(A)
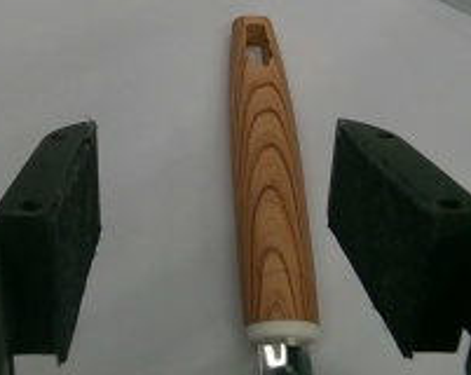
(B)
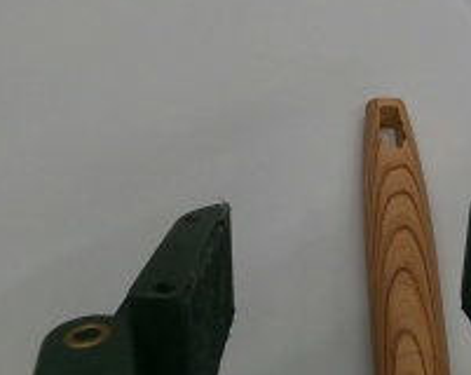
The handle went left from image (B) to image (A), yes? yes
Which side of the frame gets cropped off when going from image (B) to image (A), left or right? left
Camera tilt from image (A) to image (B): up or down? up
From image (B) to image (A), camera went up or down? down
